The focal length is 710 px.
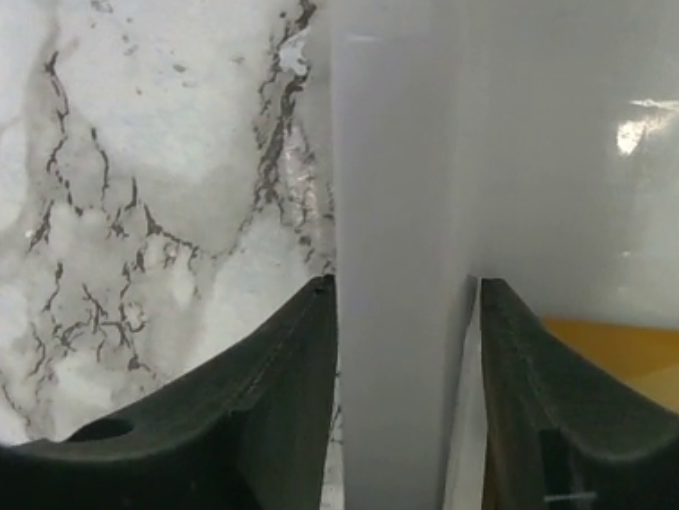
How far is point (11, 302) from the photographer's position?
0.187m

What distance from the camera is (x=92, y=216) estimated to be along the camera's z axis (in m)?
0.168

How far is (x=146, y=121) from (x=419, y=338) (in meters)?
0.074

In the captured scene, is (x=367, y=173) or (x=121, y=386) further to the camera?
(x=121, y=386)

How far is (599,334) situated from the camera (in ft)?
0.472

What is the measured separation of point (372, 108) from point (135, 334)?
0.088 meters

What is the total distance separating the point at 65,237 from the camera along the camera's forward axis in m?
0.173

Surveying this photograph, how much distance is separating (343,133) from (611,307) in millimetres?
66

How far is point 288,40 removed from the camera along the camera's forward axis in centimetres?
13.6

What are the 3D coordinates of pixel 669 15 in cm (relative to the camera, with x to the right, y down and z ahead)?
(5.7, -4.2, 11.4)

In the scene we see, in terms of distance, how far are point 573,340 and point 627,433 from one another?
0.077 metres

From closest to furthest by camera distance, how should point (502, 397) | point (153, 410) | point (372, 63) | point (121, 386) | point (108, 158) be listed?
point (153, 410) < point (502, 397) < point (372, 63) < point (108, 158) < point (121, 386)

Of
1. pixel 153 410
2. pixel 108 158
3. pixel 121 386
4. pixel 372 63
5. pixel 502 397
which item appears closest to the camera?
pixel 153 410

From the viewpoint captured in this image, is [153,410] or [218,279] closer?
[153,410]

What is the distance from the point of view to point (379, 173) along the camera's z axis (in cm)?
14.1

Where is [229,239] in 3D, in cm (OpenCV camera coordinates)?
(-2.4, -0.4, 16.2)

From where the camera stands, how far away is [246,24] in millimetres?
136

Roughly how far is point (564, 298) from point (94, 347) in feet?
0.386

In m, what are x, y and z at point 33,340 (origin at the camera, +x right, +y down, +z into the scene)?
(-0.077, 0.021, 0.192)

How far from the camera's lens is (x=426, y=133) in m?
0.135

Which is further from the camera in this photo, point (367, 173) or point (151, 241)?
point (151, 241)

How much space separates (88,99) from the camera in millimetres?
153
